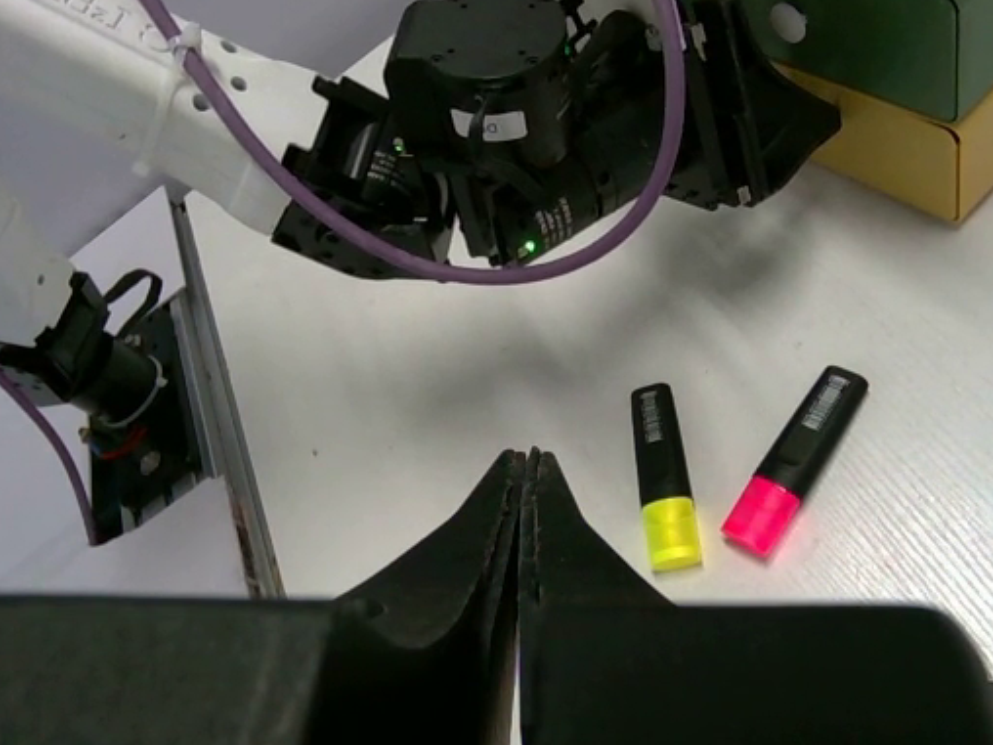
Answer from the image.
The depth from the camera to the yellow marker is 40 cm.
